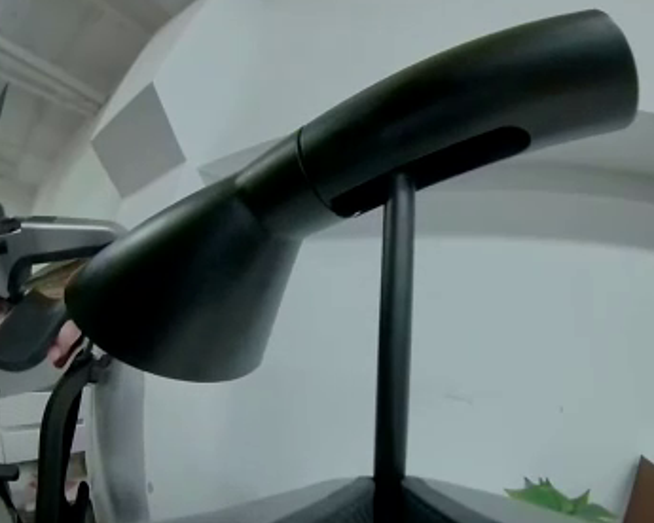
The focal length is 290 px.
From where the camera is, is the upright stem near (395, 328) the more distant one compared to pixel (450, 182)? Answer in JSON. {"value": false}
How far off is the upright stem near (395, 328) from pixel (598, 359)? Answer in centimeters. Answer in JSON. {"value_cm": 45.1}
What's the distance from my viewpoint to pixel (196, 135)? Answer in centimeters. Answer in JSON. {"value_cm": 66.7}
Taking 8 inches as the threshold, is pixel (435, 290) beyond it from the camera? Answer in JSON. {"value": true}
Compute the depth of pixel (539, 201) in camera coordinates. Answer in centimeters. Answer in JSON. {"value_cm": 42.8}
